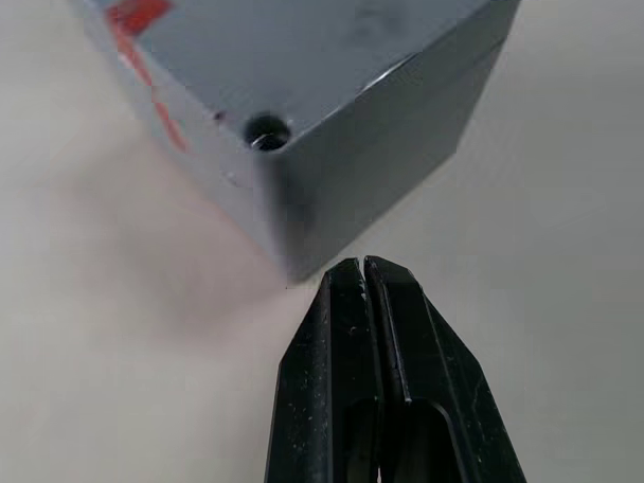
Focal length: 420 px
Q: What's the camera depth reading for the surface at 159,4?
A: Around 8.0 cm.
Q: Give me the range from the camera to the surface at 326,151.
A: Around 7.4 cm.
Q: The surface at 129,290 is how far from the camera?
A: Around 11.2 cm.
